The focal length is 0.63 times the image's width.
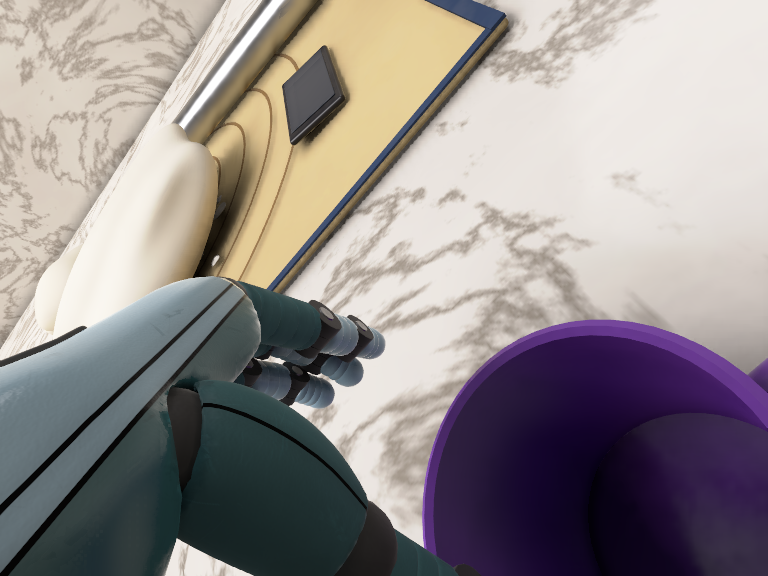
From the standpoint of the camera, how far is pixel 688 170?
0.225 metres

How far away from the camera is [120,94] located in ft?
4.698

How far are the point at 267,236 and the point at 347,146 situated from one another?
12.4 cm

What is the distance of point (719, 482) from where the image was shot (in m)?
0.165

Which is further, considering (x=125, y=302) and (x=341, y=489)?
(x=125, y=302)

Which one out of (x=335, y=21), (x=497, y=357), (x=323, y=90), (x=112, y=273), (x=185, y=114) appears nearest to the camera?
(x=497, y=357)

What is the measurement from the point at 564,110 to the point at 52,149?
162.5 centimetres

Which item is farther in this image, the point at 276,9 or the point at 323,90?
the point at 276,9

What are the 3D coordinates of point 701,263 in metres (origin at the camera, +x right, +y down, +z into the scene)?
(0.132, -0.010, 0.205)

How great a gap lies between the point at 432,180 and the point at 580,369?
23.9cm

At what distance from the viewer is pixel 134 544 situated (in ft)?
0.197

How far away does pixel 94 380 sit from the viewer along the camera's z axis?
67mm

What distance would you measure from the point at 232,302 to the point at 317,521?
0.166 feet

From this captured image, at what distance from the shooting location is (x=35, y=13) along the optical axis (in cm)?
126.5

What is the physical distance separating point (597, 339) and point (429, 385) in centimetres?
16.8

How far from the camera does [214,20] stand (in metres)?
1.367

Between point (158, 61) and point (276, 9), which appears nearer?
point (276, 9)

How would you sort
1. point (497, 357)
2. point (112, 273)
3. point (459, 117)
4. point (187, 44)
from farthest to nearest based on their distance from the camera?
point (187, 44)
point (112, 273)
point (459, 117)
point (497, 357)

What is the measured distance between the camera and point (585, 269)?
0.242 meters

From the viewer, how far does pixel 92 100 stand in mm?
1419

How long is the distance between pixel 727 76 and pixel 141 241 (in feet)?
1.711

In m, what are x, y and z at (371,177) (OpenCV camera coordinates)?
(-0.010, -0.091, 0.407)

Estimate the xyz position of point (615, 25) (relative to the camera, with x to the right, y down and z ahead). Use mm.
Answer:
(137, -156, 294)
